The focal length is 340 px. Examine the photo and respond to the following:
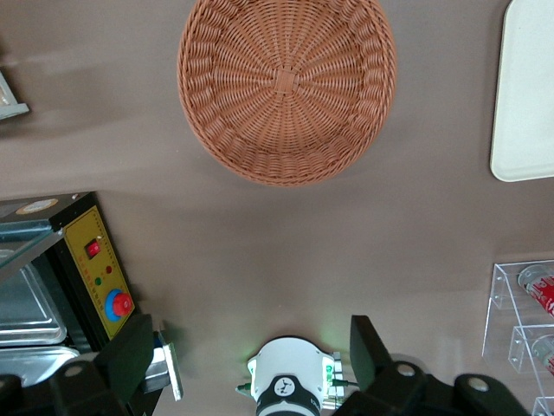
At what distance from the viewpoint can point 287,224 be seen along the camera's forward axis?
596mm

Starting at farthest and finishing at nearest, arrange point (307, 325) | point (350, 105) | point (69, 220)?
point (307, 325), point (69, 220), point (350, 105)

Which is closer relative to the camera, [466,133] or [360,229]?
[466,133]

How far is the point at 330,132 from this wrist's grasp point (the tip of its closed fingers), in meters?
0.40

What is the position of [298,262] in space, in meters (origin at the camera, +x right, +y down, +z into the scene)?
(0.035, 0.093, 0.629)

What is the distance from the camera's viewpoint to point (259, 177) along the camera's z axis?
506mm

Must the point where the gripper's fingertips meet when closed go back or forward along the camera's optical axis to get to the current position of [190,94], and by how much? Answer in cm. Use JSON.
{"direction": "forward", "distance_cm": 30.4}

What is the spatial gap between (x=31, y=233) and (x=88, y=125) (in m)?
0.19

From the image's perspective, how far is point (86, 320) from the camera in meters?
0.55

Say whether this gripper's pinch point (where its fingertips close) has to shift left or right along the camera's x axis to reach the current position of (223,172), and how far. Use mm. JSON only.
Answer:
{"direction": "left", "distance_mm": 81}

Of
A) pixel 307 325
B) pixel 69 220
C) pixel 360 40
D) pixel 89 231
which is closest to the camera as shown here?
pixel 360 40

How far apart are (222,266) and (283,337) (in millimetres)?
204

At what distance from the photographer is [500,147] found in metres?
0.51

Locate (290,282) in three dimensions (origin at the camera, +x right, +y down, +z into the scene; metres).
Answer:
(0.021, 0.134, 0.649)

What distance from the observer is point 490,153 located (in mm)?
518

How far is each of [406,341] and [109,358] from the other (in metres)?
0.69

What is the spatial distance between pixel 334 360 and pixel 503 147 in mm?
514

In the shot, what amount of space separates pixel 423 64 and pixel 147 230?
534mm

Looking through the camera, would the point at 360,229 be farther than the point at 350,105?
Yes

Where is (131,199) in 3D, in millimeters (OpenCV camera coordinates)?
(-266, -23, 600)

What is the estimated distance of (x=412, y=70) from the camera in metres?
0.48

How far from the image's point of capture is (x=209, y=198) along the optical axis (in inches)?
23.12

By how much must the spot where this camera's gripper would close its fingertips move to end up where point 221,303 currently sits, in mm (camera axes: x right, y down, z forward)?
(-107, 134, 522)

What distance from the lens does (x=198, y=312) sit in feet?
2.29

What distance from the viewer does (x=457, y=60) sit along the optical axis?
1.536 feet
